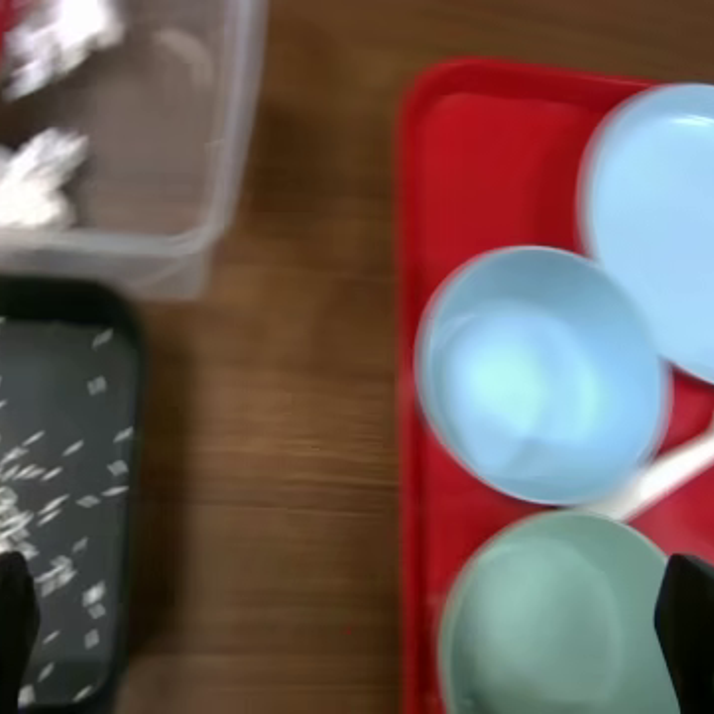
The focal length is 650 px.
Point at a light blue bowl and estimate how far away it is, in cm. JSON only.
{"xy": [542, 373], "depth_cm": 33.4}
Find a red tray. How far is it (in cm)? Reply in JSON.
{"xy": [502, 118], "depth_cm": 36.9}
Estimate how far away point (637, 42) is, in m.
0.403
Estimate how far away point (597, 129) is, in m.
0.379
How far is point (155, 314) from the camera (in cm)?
31.0
